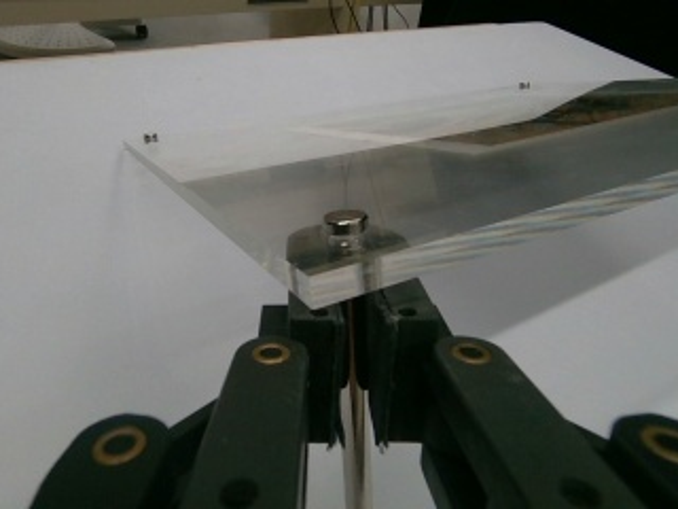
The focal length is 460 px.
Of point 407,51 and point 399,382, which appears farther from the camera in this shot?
point 407,51

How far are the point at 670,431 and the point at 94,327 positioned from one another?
176 millimetres

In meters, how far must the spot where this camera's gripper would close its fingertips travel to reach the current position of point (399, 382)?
0.038

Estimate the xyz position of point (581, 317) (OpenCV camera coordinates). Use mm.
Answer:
(109, 28, 218)

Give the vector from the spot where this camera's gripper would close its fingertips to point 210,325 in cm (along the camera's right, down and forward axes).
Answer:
(-5.2, 2.2, 6.9)

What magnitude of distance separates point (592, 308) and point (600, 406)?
0.054 m

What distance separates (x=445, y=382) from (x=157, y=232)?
7.17 inches

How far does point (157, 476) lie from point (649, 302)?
24.8 cm

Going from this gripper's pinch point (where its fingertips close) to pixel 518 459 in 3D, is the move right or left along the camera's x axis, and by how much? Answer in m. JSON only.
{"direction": "right", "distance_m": 0.020}

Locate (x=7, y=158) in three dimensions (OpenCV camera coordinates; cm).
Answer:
(-18.6, -5.4, 23.8)

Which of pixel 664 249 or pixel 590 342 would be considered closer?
pixel 590 342

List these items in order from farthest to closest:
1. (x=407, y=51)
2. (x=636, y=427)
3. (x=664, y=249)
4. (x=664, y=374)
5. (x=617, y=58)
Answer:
(x=617, y=58)
(x=407, y=51)
(x=664, y=249)
(x=664, y=374)
(x=636, y=427)

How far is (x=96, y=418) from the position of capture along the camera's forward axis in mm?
146

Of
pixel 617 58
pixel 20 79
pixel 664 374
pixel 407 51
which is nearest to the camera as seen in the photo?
pixel 664 374

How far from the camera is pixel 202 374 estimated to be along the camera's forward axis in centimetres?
16.5

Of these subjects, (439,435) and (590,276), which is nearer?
(439,435)

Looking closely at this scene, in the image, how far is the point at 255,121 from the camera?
1.006 feet

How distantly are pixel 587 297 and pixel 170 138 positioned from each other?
0.802 feet

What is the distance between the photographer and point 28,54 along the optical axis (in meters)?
1.460

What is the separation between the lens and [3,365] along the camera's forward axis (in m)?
0.153

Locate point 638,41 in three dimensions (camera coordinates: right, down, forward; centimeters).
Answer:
(59.1, -42.3, 96.4)

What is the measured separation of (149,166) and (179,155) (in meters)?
0.022

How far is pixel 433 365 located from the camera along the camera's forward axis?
7.4 cm

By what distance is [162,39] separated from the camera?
5.943ft

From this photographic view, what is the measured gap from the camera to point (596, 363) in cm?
19.9

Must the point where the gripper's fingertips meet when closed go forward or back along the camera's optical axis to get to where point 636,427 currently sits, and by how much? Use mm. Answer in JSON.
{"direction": "back", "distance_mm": 52}

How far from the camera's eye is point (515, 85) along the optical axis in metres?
0.423
